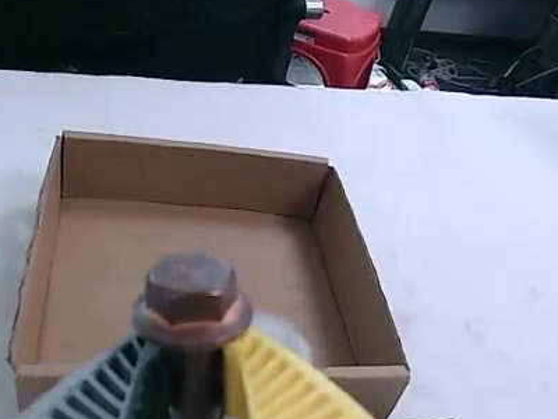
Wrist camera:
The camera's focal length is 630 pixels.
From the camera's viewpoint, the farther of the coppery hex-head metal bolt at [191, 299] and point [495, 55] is point [495, 55].
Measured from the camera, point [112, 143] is 13 in away.
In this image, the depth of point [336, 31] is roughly 56 in.
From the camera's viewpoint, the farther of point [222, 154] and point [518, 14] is point [518, 14].
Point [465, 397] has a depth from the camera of 12 in.
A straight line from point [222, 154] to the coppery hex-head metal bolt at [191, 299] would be 10 in long.
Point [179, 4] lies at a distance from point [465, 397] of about 24 in.
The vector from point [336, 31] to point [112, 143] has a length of 46 in.
